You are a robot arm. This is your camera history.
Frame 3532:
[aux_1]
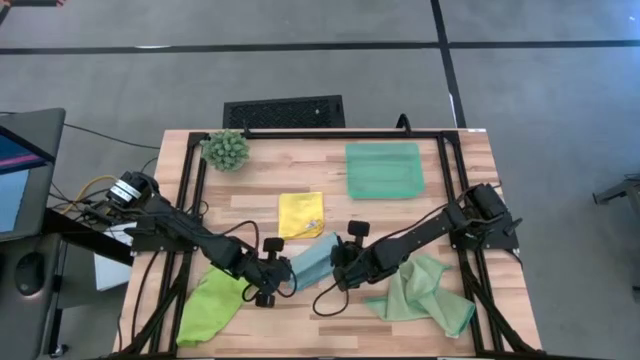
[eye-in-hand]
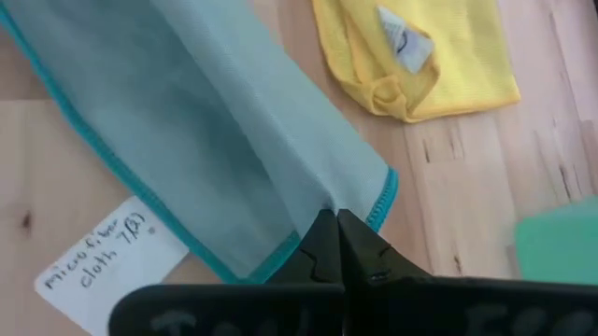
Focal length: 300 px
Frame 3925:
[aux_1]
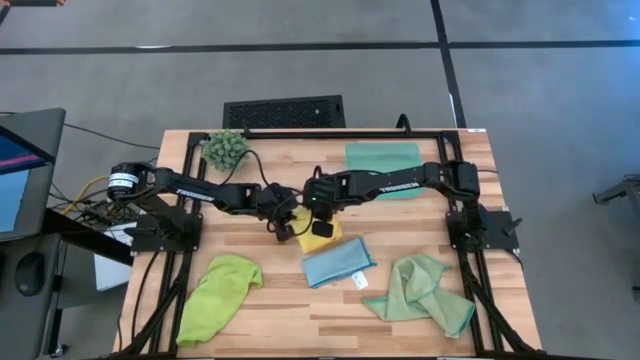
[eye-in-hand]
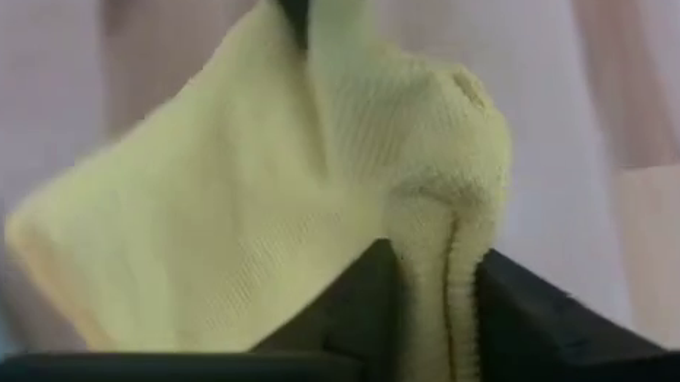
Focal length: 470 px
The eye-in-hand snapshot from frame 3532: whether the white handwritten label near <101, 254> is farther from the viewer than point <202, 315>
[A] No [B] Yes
[B] Yes
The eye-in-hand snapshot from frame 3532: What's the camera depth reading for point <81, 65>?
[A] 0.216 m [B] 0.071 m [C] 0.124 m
[C] 0.124 m
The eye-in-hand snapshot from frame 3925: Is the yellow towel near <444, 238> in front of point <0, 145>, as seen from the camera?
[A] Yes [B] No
[A] Yes
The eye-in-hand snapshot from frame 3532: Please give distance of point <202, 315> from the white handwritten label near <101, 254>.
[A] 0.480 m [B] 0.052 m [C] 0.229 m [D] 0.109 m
[D] 0.109 m
